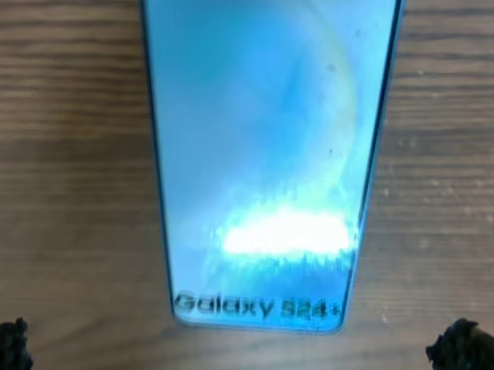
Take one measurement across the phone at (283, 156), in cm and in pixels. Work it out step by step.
Physical size ~ 7.4 cm
Endpoints: (156, 156), (374, 156)
Size in pixels = 374 - 156 = 218 px
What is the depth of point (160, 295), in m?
0.184
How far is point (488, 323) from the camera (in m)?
0.175
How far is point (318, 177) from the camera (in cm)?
13.7
